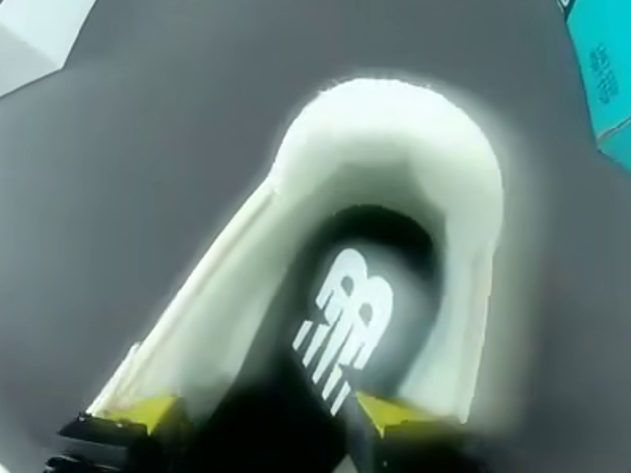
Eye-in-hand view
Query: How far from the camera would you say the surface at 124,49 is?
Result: Somewhere near 20.3 centimeters.
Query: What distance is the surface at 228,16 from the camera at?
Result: Its depth is about 19.6 centimeters.
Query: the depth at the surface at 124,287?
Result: Maybe 17.2 centimeters.
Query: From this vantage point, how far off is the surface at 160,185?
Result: That's 17.9 centimeters.
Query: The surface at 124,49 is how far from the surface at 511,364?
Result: Close to 33.7 centimeters.
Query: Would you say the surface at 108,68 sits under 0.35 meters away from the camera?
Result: yes
